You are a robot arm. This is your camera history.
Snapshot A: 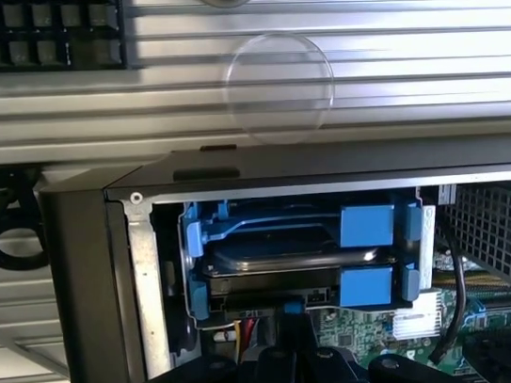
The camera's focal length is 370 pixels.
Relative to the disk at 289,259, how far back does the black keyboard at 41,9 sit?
Approximately 7.6cm.
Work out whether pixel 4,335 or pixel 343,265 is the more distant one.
Pixel 4,335.
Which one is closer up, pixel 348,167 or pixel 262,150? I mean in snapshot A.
Pixel 348,167.
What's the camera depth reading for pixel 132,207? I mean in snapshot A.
Approximately 15.6cm.
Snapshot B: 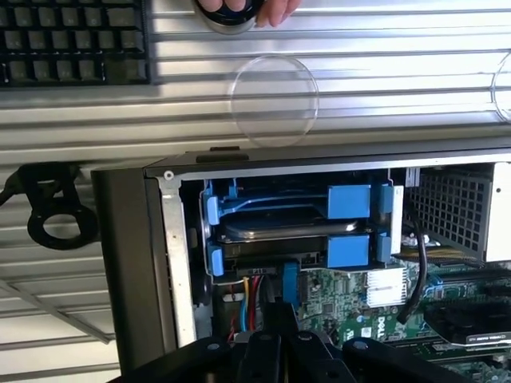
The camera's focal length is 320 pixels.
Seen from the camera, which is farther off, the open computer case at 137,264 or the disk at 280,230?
The disk.
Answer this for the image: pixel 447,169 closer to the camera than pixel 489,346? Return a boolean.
True
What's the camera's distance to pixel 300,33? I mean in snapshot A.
Approximately 31.3cm.
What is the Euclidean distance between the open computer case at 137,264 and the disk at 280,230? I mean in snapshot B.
Approximately 8.6cm.
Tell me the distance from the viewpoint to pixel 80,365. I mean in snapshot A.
Approximately 16.9cm.
